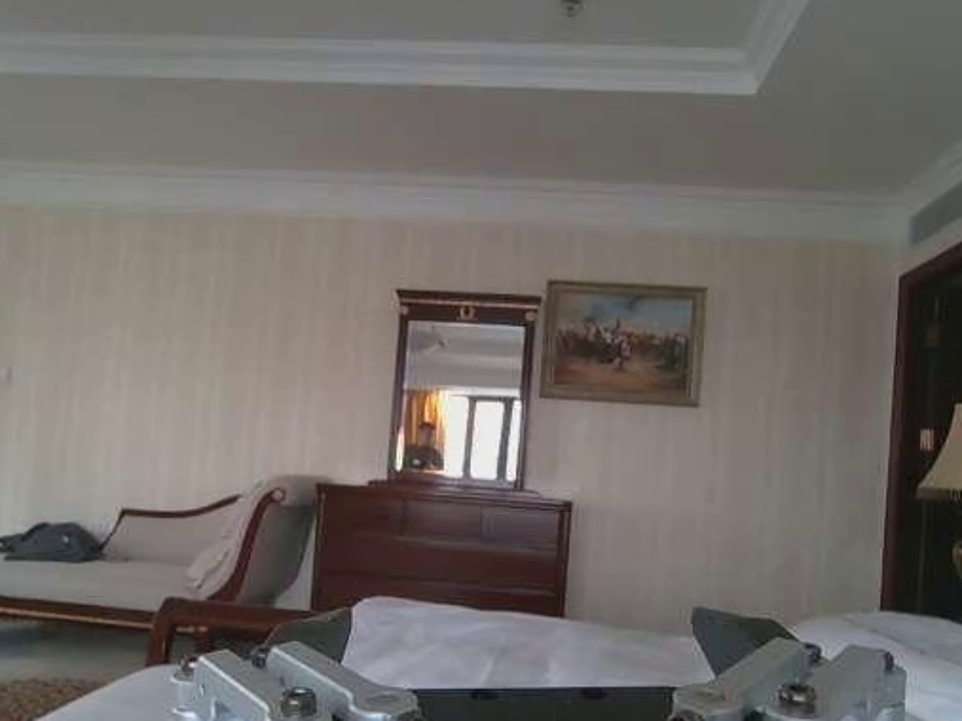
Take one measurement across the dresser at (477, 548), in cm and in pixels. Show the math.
True size ≈ 109.9 cm
Edges: (315, 543), (567, 551)
Apparent size = √((567 - 315)² + (551 - 543)²) = 252 px
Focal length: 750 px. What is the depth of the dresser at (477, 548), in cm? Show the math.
Distance = focal length × true size / apparent size = 750 × 109.9 / 252 = 327.1 cm
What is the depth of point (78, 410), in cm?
380.6
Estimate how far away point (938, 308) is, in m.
3.351
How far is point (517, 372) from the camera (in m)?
3.641
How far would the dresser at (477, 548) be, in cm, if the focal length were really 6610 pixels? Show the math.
Distance = focal length × true size / apparent size = 6610 × 109.9 / 252 = 2882.7 cm
